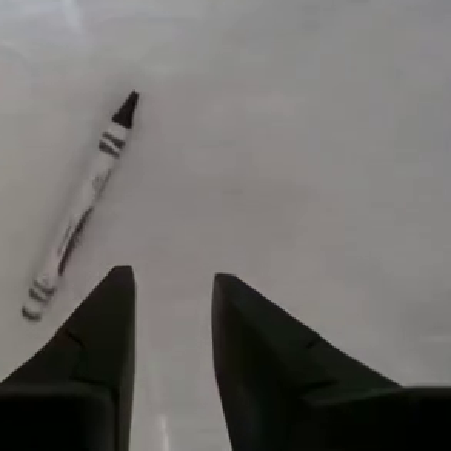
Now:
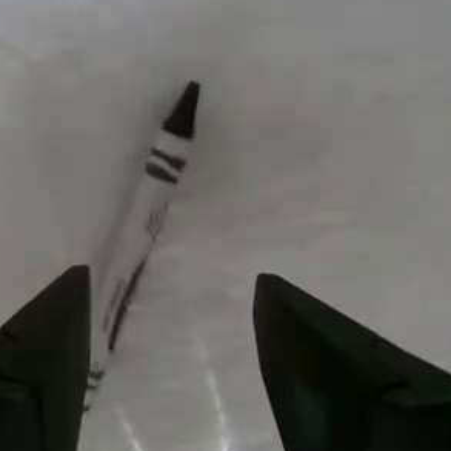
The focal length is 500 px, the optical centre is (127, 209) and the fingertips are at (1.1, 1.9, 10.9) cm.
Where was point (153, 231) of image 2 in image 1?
[98, 188]
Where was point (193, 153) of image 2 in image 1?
[131, 138]
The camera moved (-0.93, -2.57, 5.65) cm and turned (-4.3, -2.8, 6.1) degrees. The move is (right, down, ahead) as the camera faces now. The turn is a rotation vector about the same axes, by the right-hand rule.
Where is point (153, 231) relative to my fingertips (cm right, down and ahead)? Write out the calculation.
Match in image 1: (98, 188)
Lens distortion: small
With the camera's turn undone = (98, 188) rotated by (4.3, 2.8, -6.1) degrees = (118, 152)
Parallax in y = 152 − 231 = -79 px
Pixels from centre = 152 − 209 = -57 px
Depth = (focal length × move down − pixels from centre × move ahead) ÷ parallax = (500 × (-2.57) − (-57) × 5.65) ÷ (-79) = (-1285 − (-322.05)) ÷ (-79) = -962.95 ÷ (-79) = 12.2 cm
Right of the camera = (x − centre x) × depth ÷ focal length = (153 − 127) × 12.2 ÷ 500 = 0.6 cm
Down from the camera = (y − centre y) × depth ÷ focal length = (231 − 209) × 12.2 ÷ 500 = 0.5 cm
From the fingertips = (right, down, depth) − fingertips = (0.6, 0.5, 12.2) − (1.1, 1.9, 10.9) = (-0.5, -1.4, 1.3) cm
Between the fingers? no
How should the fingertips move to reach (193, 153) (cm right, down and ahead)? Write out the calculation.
Match in image 1: (131, 138)
Lens distortion: small
With the camera's turn undone = (131, 138) rotated by (4.3, 2.8, -6.1) degrees = (146, 98)
Parallax in y = 98 − 153 = -55 px
Pixels from centre = 98 − 209 = -111 px
Depth = (focal length × move down − pixels from centre × move ahead) ÷ parallax = (500 × (-2.57) − (-111) × 5.65) ÷ (-55) = (-1285 − (-627.15)) ÷ (-55) = -657.85 ÷ (-55) = 12.0 cm
Right of the camera = (x − centre x) × depth ÷ focal length = (193 − 127) × 12.0 ÷ 500 = 1.6 cm
Down from the camera = (y − centre y) × depth ÷ focal length = (153 − 209) × 12.0 ÷ 500 = -1.3 cm
From the fingertips = (right, down, depth) − fingertips = (1.6, -1.3, 12.0) − (1.1, 1.9, 10.9) = (0.5, -3.2, 1.1) cm
Between the fingers? no
